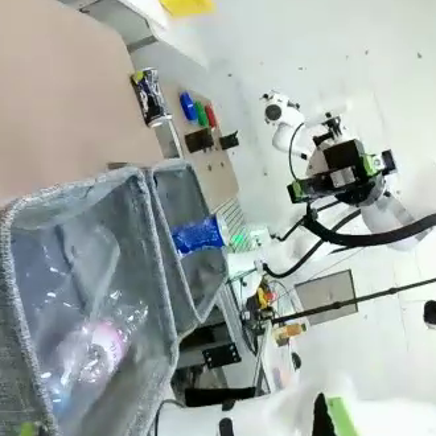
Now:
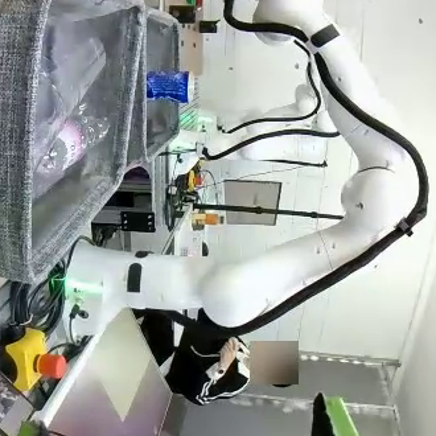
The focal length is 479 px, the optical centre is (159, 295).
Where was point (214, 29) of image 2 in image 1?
[236, 142]
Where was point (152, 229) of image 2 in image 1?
[238, 358]
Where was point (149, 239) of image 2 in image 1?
[238, 369]
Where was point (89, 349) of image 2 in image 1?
out of view
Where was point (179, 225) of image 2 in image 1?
[263, 346]
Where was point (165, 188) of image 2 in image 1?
[238, 315]
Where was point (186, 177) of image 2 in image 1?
[256, 296]
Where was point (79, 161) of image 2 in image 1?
[127, 353]
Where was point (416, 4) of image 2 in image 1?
[410, 41]
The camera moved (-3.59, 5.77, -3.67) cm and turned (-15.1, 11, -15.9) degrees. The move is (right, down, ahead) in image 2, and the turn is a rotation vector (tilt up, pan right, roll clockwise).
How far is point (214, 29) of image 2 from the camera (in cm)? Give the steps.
Same point in image 1: (236, 142)
Lens distortion: too large to triangulate
Estimated depth ≈ 246.4 cm
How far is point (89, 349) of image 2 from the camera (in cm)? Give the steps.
Same point in image 1: out of view, so can't triangulate
Estimated depth ≈ 100.5 cm
